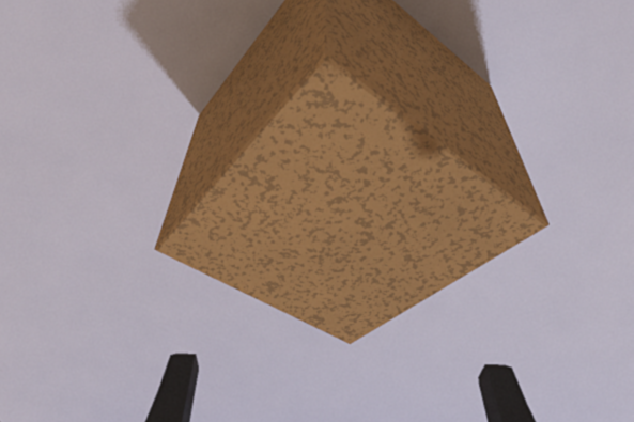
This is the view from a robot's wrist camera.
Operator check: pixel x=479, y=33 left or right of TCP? Right.
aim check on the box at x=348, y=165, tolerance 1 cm Nope.
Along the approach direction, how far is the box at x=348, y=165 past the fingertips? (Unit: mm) 49 mm.
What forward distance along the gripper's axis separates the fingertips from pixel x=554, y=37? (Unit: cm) 12.9 cm.
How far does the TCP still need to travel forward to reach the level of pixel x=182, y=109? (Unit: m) 0.133 m.
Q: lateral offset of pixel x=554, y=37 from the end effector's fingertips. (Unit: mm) Right by 84 mm.
